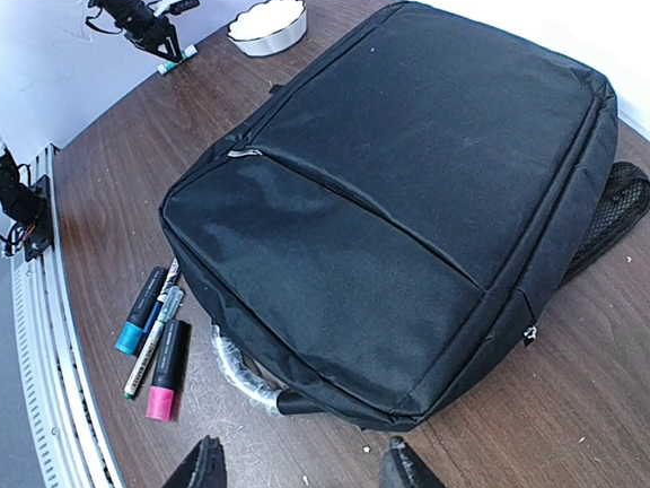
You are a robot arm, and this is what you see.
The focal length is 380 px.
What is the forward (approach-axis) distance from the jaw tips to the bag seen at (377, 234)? 16.7 cm
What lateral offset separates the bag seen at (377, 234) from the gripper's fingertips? 5.2 cm to the right
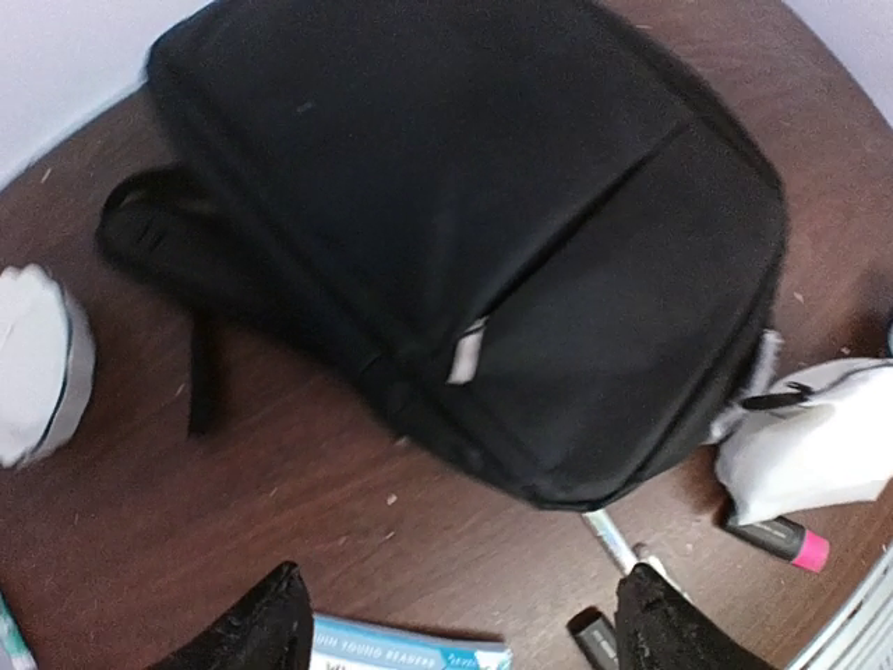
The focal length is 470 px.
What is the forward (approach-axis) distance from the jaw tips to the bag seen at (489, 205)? 19.1 cm
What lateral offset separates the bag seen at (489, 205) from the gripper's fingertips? 1.3 cm to the right
